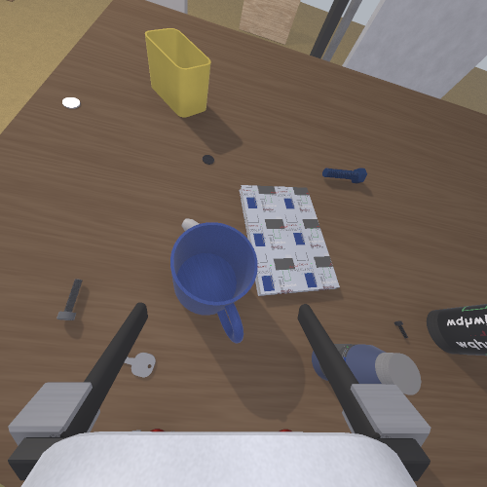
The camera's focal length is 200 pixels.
How much should the hand move in the plane normal to the approach direction to point right at the bolt at (x=343, y=174)? Round it. Say it as you would aloud. Answer: Twenty-two centimetres right, then eight centimetres up
Approach-axis distance from fingertips to the bolt at (x=343, y=174), please. Round it. Say it as you would aloud. Answer: Thirty centimetres
Should the TCP slide left or right to align with the bottle at (x=377, y=366)? Answer: Right
Check whether the mug at (x=214, y=273) sits less than 20 centimetres away from the jaw tips. True or false? Answer: True
